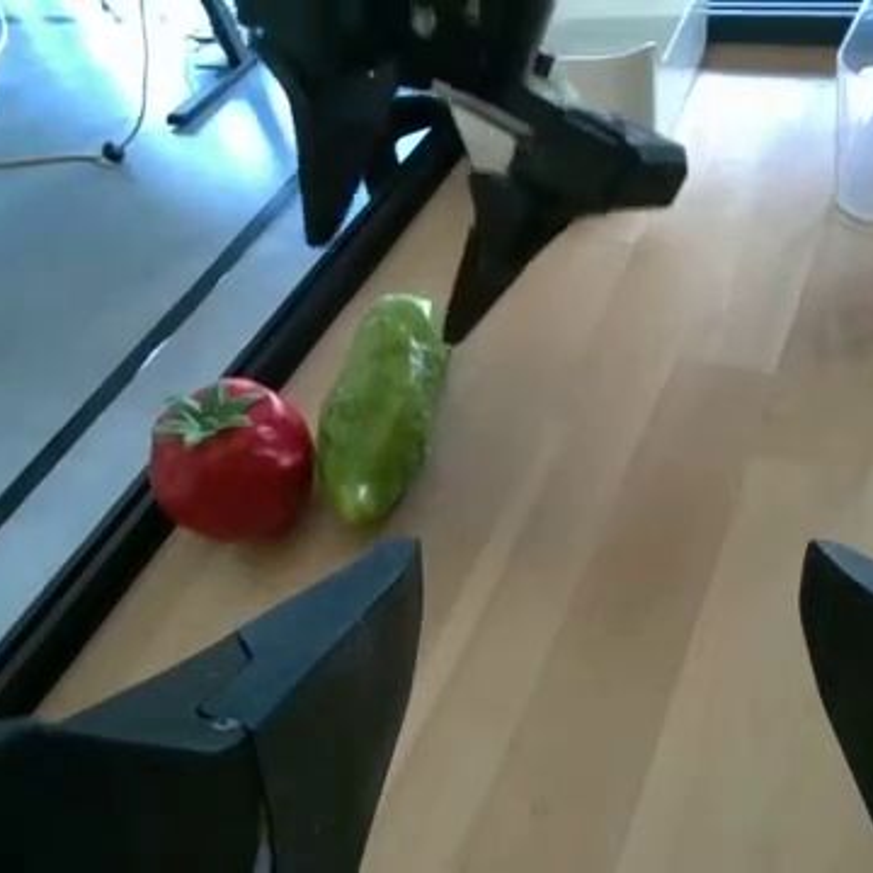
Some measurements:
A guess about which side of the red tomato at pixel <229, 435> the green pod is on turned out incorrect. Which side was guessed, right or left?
left
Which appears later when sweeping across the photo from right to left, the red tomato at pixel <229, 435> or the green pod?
the red tomato
